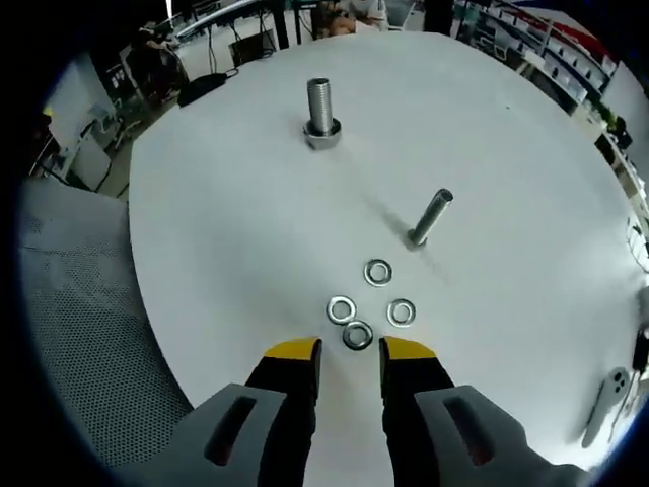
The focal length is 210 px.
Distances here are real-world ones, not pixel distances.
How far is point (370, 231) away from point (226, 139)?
0.193m

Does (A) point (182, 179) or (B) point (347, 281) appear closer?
(B) point (347, 281)

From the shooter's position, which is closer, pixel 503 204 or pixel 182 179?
pixel 503 204

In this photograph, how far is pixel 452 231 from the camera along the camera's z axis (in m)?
0.148

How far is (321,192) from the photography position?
0.163 metres

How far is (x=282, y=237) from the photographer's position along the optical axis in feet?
0.491

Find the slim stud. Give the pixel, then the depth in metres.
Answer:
(430,218), 0.111 metres

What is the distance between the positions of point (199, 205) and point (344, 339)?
6.58 inches

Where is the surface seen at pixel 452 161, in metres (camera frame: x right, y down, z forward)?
(0.108, -0.080, 0.176)

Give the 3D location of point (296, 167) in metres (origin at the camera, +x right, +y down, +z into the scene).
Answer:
(-0.037, -0.066, 0.174)

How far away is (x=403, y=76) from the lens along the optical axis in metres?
0.250

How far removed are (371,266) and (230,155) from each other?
0.176m

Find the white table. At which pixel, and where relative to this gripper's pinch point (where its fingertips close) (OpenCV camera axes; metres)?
(223, 254), offset (-0.099, -0.048, 0.018)

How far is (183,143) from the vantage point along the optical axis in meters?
0.207

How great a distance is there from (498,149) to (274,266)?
0.272m

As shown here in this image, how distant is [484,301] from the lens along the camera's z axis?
0.127 meters

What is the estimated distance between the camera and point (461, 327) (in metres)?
0.122

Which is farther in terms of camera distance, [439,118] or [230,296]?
[439,118]

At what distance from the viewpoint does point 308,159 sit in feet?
0.581
